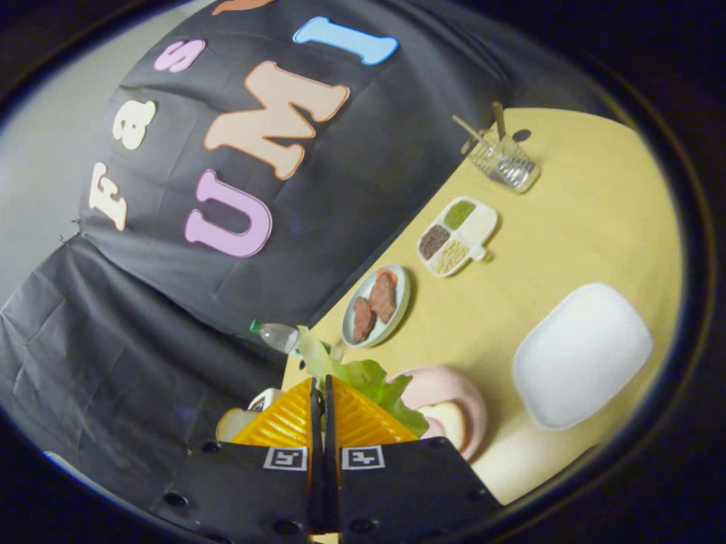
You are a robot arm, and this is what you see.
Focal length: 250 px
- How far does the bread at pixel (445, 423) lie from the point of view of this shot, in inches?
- I'd estimate 8.9in.
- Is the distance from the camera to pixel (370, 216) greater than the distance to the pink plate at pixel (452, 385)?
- yes
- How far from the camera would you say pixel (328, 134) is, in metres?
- It's roughly 0.597m from the lens.
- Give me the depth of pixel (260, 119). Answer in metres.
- The depth is 0.543m.
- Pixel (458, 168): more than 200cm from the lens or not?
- no
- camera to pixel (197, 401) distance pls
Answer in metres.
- It's roughly 0.677m from the lens.
